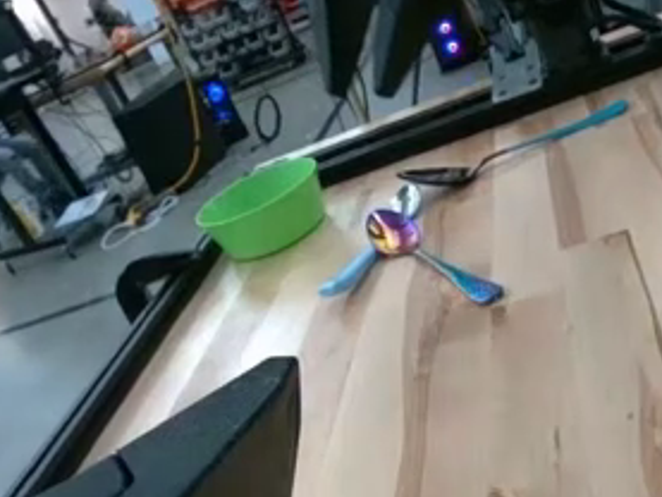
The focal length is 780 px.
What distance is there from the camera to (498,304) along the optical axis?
0.453 meters

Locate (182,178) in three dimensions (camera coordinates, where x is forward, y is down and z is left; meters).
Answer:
(4.653, -0.411, 0.848)

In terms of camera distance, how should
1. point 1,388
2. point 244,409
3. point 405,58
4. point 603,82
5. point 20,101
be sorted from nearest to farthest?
point 244,409, point 405,58, point 603,82, point 1,388, point 20,101

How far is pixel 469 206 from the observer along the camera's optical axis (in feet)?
1.985

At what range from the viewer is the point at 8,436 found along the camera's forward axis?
289.6 centimetres

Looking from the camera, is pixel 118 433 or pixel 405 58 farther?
pixel 118 433

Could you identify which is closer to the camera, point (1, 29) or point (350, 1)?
point (350, 1)

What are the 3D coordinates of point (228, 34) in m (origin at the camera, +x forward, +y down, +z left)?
(5.029, -1.359, 0.637)

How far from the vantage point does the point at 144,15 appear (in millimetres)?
5159

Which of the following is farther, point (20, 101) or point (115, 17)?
point (115, 17)

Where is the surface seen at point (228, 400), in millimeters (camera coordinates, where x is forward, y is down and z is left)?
(91, 17, 12)

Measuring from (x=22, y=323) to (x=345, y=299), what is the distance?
11.835ft

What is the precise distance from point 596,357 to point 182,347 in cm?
34.5

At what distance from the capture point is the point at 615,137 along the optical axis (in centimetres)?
59.8

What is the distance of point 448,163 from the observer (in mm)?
715

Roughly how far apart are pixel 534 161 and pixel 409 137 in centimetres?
17.9

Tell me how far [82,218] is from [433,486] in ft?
14.426

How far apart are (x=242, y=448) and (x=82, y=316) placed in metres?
3.713

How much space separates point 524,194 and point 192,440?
0.526 m

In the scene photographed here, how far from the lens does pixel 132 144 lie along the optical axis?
447.1 cm

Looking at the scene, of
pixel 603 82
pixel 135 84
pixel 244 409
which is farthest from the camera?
pixel 135 84

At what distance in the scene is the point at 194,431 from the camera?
8.3 centimetres

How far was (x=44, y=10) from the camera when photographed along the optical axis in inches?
195.79
